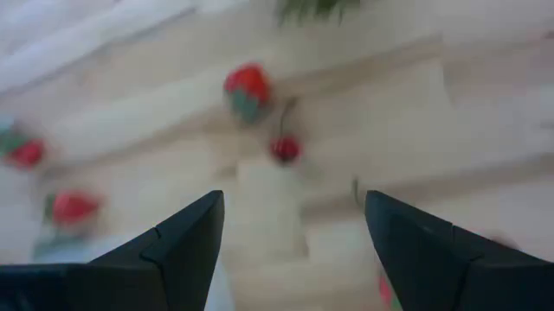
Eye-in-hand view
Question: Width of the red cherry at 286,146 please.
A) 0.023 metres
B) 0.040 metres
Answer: A) 0.023 metres

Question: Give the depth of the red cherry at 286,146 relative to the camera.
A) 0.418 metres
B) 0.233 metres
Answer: B) 0.233 metres

